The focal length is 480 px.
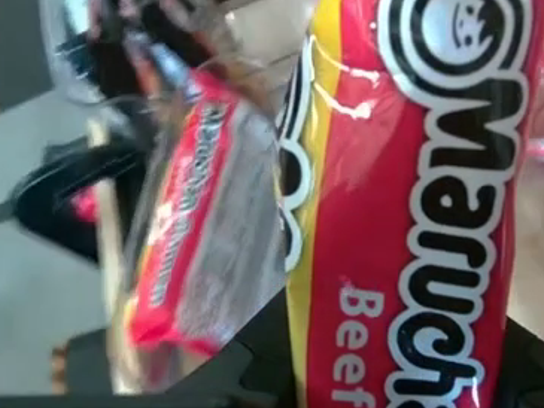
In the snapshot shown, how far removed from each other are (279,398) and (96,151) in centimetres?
30.5

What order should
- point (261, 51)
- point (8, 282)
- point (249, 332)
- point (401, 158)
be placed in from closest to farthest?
point (401, 158) → point (249, 332) → point (261, 51) → point (8, 282)

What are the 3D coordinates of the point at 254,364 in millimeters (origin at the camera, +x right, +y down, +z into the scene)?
(-2, 22, 66)

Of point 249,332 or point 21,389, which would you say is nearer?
point 249,332

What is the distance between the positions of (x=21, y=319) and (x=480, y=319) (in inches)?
61.11

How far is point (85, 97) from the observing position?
0.27 meters

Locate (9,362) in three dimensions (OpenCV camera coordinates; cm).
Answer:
(-69.1, 42.4, 135.3)

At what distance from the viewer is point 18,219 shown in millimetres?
361

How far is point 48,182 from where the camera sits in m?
0.34

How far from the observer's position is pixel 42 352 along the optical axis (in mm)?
1337

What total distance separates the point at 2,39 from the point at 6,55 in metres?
0.10

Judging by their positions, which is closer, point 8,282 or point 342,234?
point 342,234

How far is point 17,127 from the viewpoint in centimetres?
175.1

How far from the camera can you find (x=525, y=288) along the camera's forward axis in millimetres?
258

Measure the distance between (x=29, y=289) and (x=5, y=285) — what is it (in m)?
0.09

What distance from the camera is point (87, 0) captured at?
28.9 centimetres

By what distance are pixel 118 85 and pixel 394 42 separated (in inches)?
9.52

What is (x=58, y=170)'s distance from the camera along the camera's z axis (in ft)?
1.08

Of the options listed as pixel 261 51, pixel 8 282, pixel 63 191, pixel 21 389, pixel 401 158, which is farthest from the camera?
pixel 8 282

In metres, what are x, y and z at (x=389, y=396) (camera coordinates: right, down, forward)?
(0.015, 0.024, 0.058)

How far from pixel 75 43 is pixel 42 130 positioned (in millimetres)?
1571

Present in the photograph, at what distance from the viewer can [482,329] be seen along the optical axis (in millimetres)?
55

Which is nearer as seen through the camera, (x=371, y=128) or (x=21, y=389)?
(x=371, y=128)
